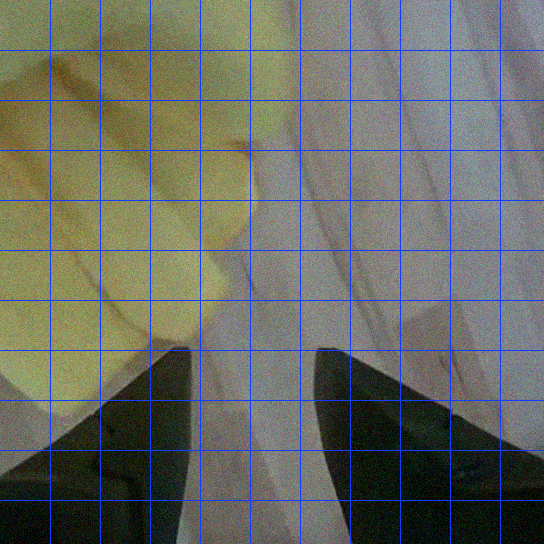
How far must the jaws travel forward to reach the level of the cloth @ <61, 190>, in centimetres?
11.1cm
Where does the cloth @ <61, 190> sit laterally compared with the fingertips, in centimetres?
left by 6.7cm
